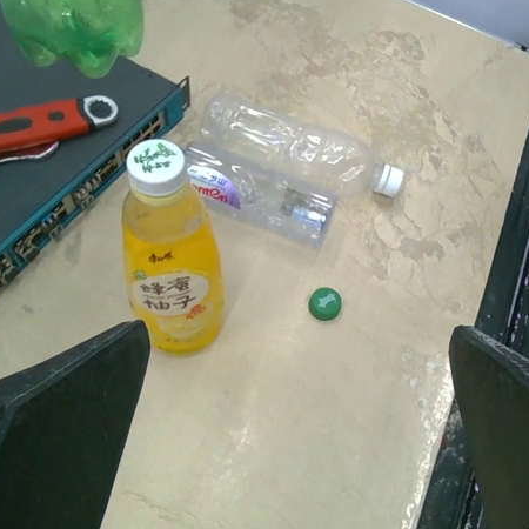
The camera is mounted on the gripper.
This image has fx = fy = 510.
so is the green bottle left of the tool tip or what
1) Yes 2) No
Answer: 1) Yes
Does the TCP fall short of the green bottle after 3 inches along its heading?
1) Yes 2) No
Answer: 1) Yes
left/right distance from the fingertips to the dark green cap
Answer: 0.4 inches right.
